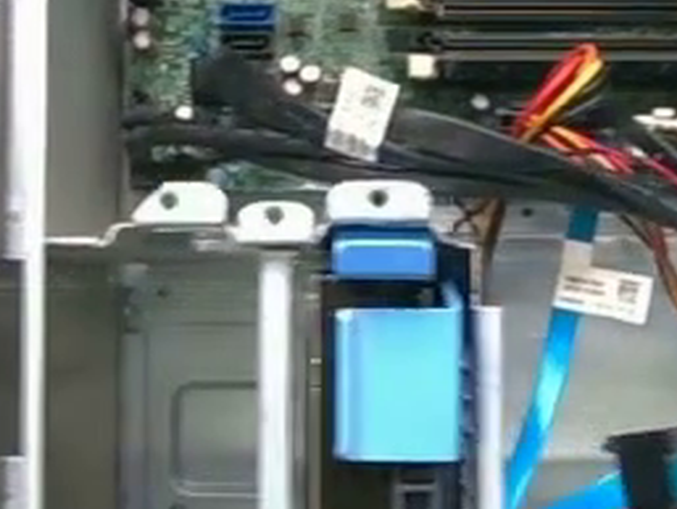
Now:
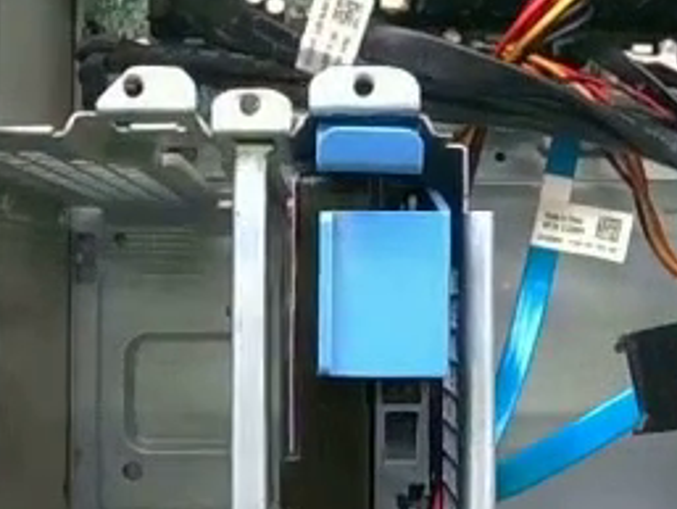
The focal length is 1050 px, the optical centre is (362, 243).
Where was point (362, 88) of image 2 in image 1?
[377, 199]
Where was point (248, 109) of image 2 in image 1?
[273, 219]
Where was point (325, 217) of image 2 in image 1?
[343, 316]
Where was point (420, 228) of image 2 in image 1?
[431, 325]
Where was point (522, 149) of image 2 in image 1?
[549, 204]
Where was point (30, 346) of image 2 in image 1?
[81, 402]
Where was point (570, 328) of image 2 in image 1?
[593, 380]
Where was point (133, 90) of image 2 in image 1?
[168, 204]
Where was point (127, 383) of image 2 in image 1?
[173, 429]
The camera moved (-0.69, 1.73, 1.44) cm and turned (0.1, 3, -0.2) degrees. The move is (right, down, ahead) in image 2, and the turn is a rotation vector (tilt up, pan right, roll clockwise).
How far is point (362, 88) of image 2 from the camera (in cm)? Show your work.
In image 1: (377, 199)
Lens distortion: small
With the camera's turn undone = (377, 199) rotated by (-0.1, -3, 0.2) degrees = (322, 201)
Disparity in y = 201 − 88 = 113 px
Pixels from centre = 201 − 243 = -42 px
Depth = (focal length × move down − pixels from centre × move ahead) ÷ disparity = (1050 × 1.73 − (-42) × 1.44) ÷ 113 = (1816.5 − (-60.48)) ÷ 113 = 1876.98 ÷ 113 = 16.6 cm
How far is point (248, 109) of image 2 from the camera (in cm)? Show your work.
In image 1: (273, 219)
Lens distortion: small
With the camera's turn undone = (273, 219) rotated by (-0.1, -3, 0.2) degrees = (217, 220)
Disparity in y = 220 − 109 = 111 px
Pixels from centre = 220 − 243 = -23 px
Depth = (focal length × move down − pixels from centre × move ahead) ÷ disparity = (1050 × 1.73 − (-23) × 1.44) ÷ 111 = (1816.5 − (-33.12)) ÷ 111 = 1849.62 ÷ 111 = 16.7 cm
